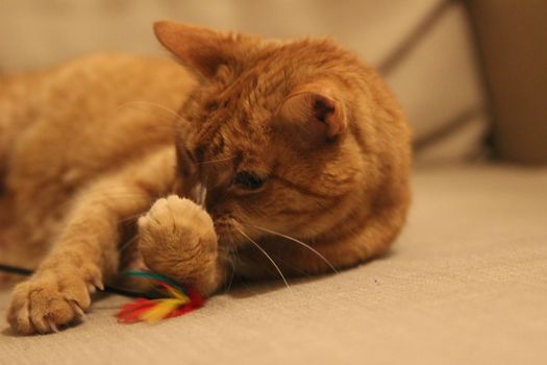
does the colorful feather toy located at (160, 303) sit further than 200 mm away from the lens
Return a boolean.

True

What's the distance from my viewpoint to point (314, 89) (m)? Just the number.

0.431

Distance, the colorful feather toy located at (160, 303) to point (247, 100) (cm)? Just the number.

10.7

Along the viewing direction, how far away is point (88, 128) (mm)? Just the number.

647

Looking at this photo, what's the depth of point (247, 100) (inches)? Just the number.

18.3

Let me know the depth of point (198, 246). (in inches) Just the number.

17.5

